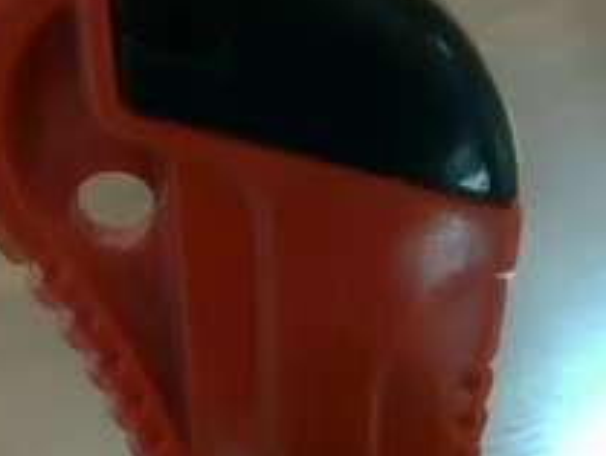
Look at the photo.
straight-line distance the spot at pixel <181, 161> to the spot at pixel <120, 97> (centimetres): 0.6
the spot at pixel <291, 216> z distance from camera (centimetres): 6.6
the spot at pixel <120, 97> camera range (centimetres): 6.5
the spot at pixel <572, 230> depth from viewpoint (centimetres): 33.2
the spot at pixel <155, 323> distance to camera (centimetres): 7.1
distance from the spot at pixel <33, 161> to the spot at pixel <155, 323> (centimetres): 1.5
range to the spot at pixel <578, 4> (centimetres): 31.5
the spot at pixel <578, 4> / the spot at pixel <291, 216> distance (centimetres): 27.5
